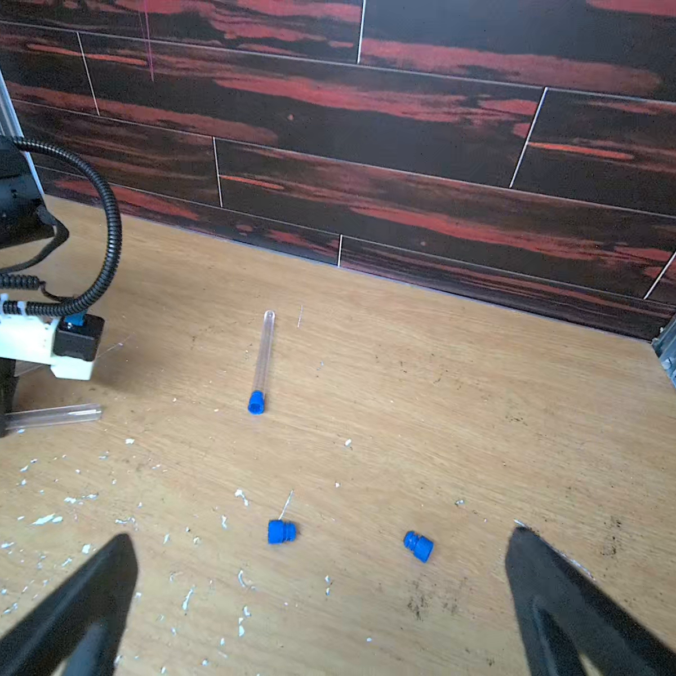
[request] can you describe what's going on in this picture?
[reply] a light wooden work surface has a few lab-style pieces lying on it, including clear tubes and small blue caps, with pale flecks scattered around. part of a black and white machine with a ribbed cable pokes in from the left, and two blurry dark gripper fingers show at the bottom corners. behind it all is a dark panelled backdrop.
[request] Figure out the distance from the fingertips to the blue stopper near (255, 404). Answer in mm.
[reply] 291
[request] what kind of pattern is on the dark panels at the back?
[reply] reddish wood-grain streaks
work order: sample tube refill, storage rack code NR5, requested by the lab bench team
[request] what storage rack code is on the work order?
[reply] NR5
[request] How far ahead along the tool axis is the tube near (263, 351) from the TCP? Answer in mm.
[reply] 338
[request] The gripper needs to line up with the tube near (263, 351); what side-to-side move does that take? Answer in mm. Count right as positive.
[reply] -63
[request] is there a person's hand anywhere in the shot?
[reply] no, there's no hand in view.
